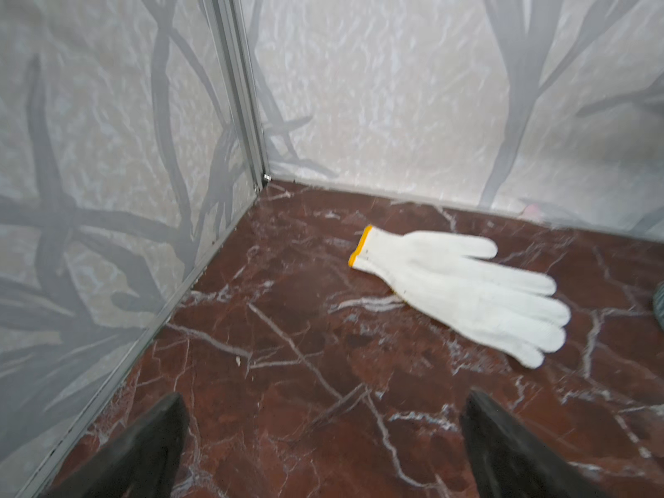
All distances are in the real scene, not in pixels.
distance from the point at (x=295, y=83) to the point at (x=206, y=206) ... 22 cm
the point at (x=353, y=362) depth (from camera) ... 28 cm
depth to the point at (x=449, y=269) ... 34 cm
